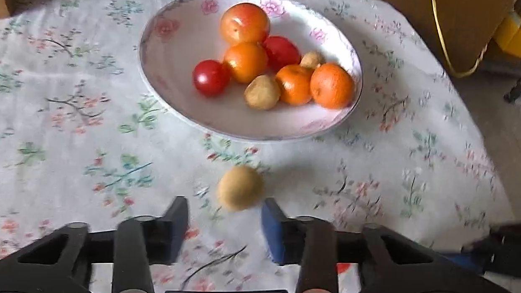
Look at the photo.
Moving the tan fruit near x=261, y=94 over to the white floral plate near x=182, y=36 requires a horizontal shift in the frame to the left.
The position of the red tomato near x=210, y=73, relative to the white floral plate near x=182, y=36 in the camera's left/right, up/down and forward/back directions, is 2.7 cm right, 4.2 cm down and 4.2 cm back.
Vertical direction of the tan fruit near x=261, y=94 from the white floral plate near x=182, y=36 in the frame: down
